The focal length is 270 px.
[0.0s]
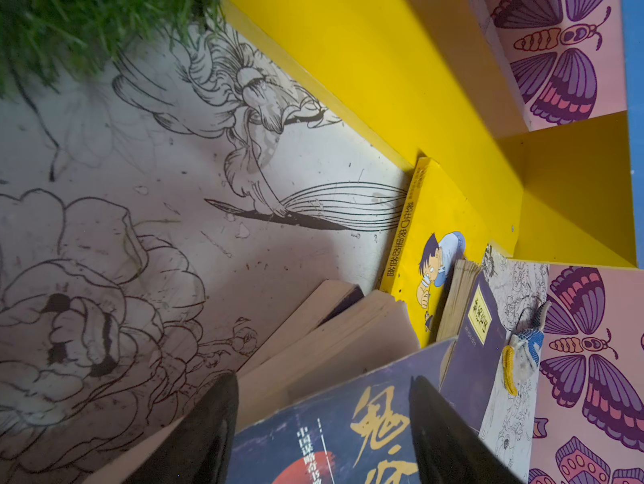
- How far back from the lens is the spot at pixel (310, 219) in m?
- around 0.172 m
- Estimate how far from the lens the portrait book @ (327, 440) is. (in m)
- around 0.123 m
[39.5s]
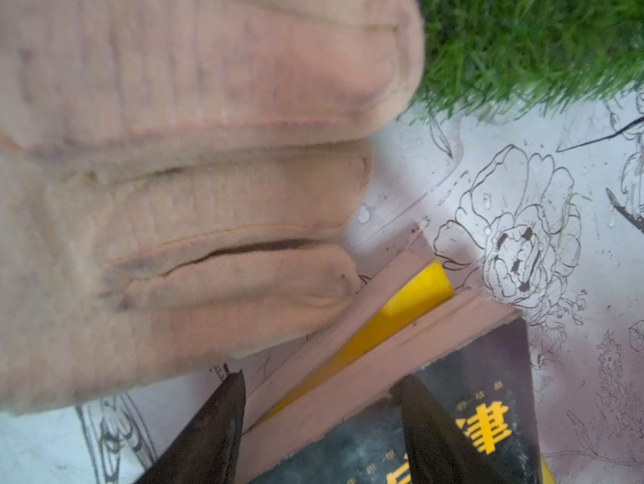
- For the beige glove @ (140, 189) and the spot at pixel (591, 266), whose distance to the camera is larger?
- the spot at pixel (591, 266)
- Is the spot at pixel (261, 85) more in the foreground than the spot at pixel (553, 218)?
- yes
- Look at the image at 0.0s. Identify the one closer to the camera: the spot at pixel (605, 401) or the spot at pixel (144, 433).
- the spot at pixel (144, 433)
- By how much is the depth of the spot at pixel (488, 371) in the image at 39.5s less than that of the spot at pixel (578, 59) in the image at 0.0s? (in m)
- 0.315 m
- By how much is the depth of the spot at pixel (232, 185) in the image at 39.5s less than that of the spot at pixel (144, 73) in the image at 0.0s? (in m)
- 0.042 m
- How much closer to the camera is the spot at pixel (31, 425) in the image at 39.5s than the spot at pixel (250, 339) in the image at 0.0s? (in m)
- 0.065 m
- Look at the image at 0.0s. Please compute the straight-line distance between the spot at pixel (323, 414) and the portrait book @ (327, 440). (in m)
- around 0.016 m
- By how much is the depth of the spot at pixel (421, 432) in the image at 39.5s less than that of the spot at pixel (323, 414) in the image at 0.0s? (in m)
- 0.039 m
